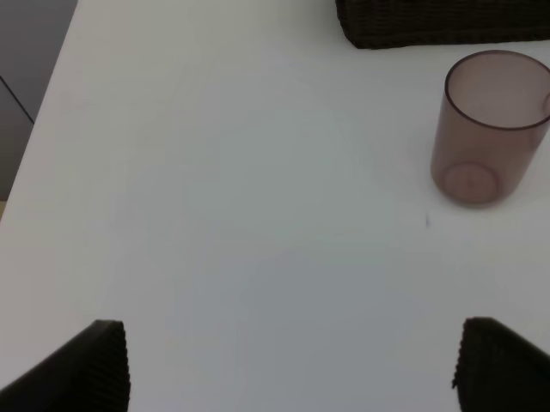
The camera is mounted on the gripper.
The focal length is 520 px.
1. Camera-wise, point (210, 91) or point (464, 246), which is closer?
A) point (210, 91)
B) point (464, 246)
B
2. Camera-wise, point (324, 390) or point (357, 107), which is closer?
A) point (324, 390)
B) point (357, 107)
A
3. Camera-wise, point (366, 382) or point (484, 223), which is closer?
A) point (366, 382)
B) point (484, 223)
A
4. camera to point (261, 219) distance pls
A) 44 millimetres
B) 91 millimetres
C) 190 millimetres
D) 397 millimetres
D
5. Point (366, 382) is how far from point (357, 107)?
A) 945 millimetres
B) 466 millimetres
C) 230 millimetres
D) 113 millimetres
C
